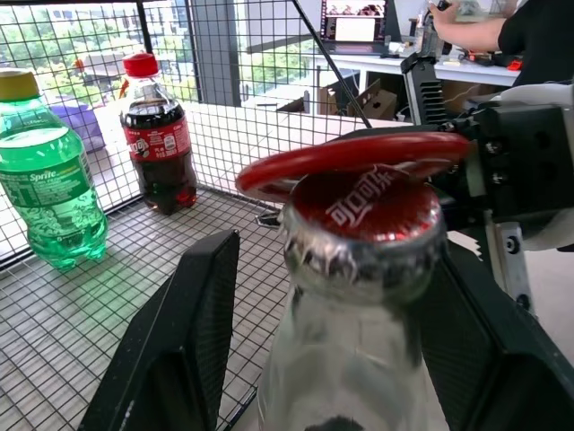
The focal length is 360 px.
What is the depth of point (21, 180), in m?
0.250
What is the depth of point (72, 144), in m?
0.267
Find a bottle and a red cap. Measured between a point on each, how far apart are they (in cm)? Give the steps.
Bottle: pixel (152, 117), depth: about 32.0 cm
Red cap: pixel (140, 65), depth: about 31.5 cm
Gap in the image plane: about 4.7 cm
Depth gap = 32.0 - 31.5 = 0.5 cm
Distance = sqrt(gap in the image plane^2 + depth gap^2) = sqrt(4.7^2 + 0.5^2) = 4.7 cm
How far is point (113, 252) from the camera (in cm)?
32.7
